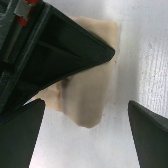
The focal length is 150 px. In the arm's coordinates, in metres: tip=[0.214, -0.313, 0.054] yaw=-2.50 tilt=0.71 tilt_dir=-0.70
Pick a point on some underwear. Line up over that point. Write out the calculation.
Underwear: pixel (86, 101)
Going straight down, the gripper lands at: (85, 102)
Error right in the picture ≈ 0.001 m
Error up in the picture ≈ 0.001 m
Picture right, in the arm's axes = (cos(yaw), sin(yaw)) = (cos(-2.50), sin(-2.50)) = (-0.801, -0.598)
Picture up, in the arm's axes = (-sin(yaw), cos(yaw)) = (0.598, -0.801)
Move = error right × picture right + error up × picture up = 0.001 × (-0.801, -0.598) + 0.001 × (0.598, -0.801) = (0.000, -0.001) m
Goal = tip + move = (0.214, -0.313) + (0.000, -0.001) = (0.214, -0.314) m
Length of the move = √(0.000² + (-0.001)²) = 0.001 m
Lined up before the move (within 0.02 m)? 0.001 < 0.02, so yes
